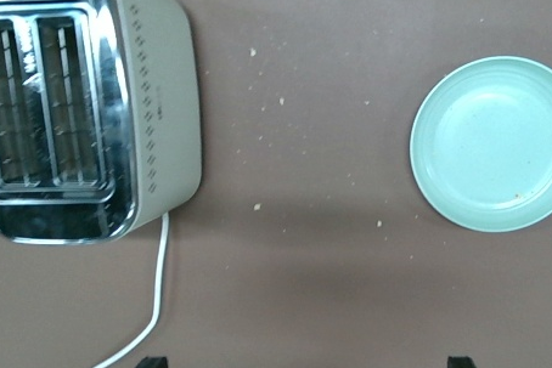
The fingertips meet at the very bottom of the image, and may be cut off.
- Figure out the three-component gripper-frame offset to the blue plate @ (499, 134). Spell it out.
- Right nineteen centimetres, up nine centimetres, forward thirty-eight centimetres.
